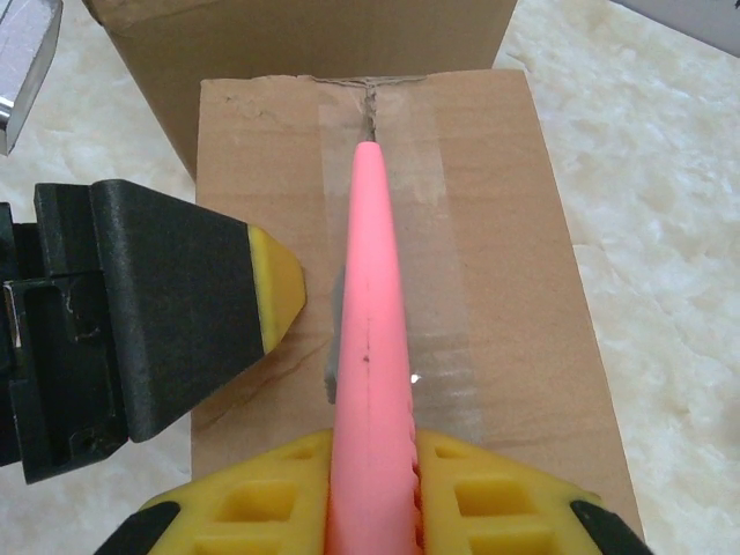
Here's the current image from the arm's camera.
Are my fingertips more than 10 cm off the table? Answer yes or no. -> Yes
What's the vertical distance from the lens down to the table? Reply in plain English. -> The camera is at 31.2 cm.
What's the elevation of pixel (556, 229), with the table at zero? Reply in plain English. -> It's 16.4 cm up.
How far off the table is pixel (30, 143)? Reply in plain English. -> Its height is 0.0 cm.
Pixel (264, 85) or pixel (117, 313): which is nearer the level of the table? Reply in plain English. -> Pixel (264, 85) is lower.
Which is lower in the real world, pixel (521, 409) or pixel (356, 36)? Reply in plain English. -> It's pixel (356, 36).
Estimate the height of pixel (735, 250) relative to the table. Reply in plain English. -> Its height is 0.0 cm.
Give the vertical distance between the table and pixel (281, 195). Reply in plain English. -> Its height is 16.5 cm.
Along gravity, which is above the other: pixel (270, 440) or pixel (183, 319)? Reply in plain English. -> Pixel (183, 319) is higher.
